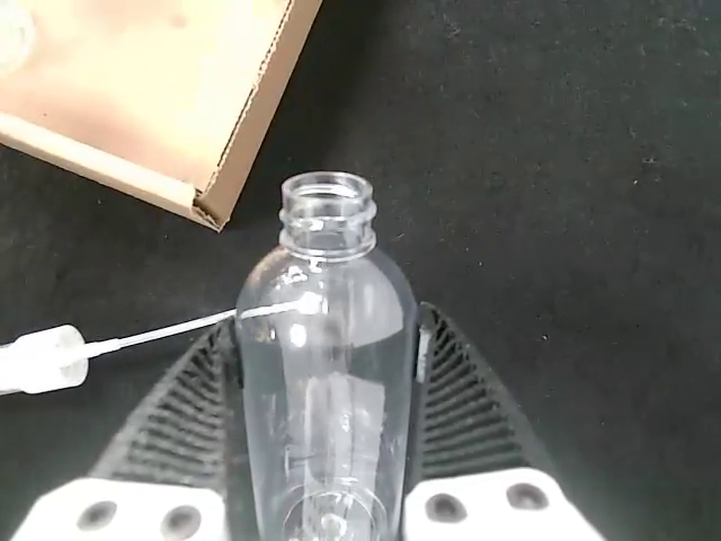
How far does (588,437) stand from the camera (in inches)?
8.03

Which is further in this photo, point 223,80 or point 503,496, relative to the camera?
point 223,80

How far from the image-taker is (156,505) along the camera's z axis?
75 millimetres

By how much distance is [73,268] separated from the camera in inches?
7.97

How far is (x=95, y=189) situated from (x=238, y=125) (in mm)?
83

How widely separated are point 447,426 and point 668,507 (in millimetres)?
168

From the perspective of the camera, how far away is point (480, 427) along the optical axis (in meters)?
0.091

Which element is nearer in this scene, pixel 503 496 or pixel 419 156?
pixel 503 496

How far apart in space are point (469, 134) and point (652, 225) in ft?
0.278

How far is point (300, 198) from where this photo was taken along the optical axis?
120mm

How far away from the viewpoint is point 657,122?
8.54 inches

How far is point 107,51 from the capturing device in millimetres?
211

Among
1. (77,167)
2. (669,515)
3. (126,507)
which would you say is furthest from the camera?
(669,515)

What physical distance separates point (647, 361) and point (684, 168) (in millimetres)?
82

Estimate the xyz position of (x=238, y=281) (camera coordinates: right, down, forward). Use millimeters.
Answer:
(-46, 7, 204)

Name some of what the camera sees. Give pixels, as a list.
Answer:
- clear open bottle (328, 373)

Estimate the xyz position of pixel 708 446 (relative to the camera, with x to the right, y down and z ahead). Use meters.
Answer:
(0.142, 0.073, 0.205)

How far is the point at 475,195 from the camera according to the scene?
0.692 ft
